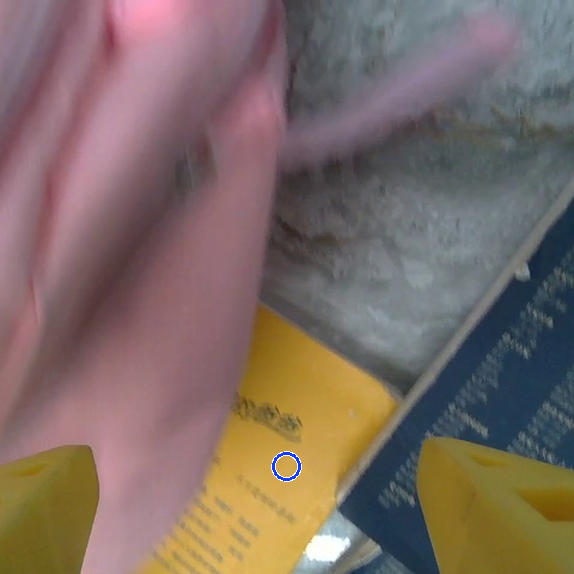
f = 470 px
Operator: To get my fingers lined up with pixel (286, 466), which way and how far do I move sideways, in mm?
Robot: Right: 15 millimetres
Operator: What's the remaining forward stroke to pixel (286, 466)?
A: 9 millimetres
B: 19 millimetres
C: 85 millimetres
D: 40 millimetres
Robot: C: 85 millimetres
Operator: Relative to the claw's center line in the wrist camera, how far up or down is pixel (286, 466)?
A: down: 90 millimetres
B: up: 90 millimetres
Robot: A: down: 90 millimetres
